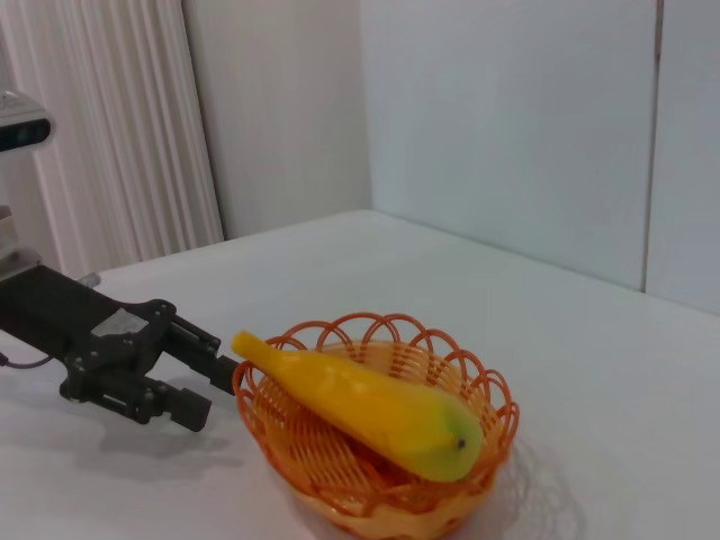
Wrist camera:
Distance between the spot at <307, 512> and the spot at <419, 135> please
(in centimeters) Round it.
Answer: 50 cm
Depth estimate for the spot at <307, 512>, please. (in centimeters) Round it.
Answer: 33 cm
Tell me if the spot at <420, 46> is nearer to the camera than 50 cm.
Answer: nope
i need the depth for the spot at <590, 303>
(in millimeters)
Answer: 532 mm
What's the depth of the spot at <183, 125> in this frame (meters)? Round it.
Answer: 1.58 m
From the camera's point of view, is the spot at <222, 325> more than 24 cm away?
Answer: yep
